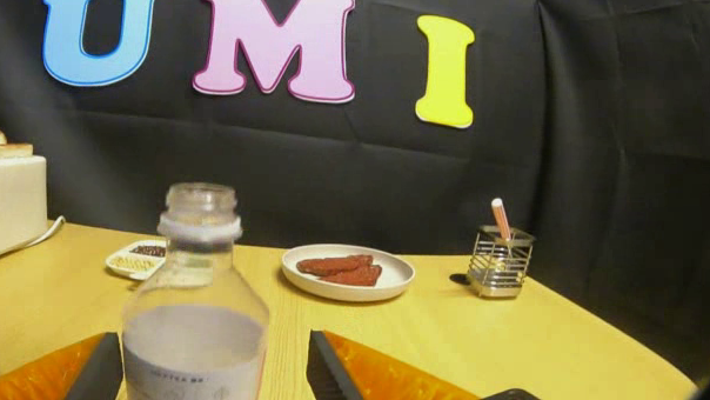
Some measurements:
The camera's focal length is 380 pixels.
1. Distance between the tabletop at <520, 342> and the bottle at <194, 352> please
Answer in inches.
about 16.0 inches
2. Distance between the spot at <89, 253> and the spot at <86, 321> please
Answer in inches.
about 9.7 inches
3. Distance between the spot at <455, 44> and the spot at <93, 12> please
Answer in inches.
about 33.2 inches
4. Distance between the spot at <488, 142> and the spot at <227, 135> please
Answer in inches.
about 23.7 inches
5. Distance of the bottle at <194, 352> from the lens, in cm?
about 11.6 centimetres
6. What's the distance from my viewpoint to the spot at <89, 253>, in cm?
about 47.2 centimetres
